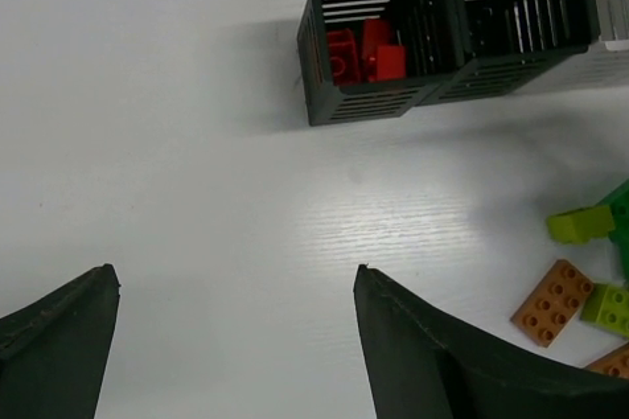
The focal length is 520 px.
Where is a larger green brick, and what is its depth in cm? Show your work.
Location: (612, 305)
Endpoints: (607, 328), (622, 288)
Apparent span = √((622 - 607)² + (328 - 288)²) = 43 px
Actual span ≈ 3.2 cm
Depth = focal length · actual span / apparent span = 520 · 3.2 / 43 = 38.7 cm
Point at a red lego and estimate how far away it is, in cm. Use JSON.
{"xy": [341, 40], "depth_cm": 38.6}
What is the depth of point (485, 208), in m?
0.408
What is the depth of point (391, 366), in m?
0.112
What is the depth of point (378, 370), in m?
0.125
